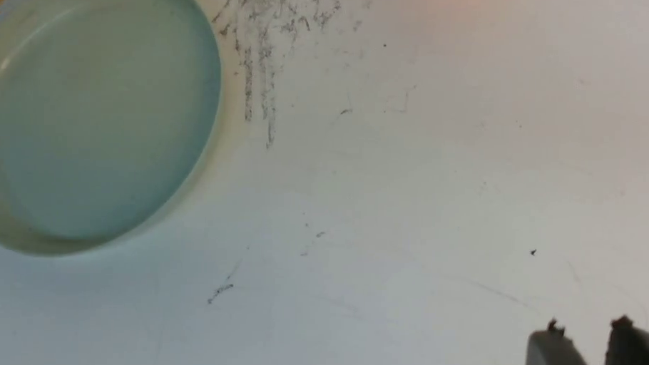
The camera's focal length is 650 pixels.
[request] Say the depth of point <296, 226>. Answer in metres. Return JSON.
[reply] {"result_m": 0.346}
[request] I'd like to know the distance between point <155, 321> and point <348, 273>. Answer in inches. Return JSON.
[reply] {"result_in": 4.4}
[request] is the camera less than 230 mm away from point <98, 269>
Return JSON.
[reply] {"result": false}
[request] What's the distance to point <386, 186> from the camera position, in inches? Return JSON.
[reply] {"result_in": 13.3}
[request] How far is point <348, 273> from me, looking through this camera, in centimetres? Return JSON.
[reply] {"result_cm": 33.0}
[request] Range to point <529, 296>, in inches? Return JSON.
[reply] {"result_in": 11.8}
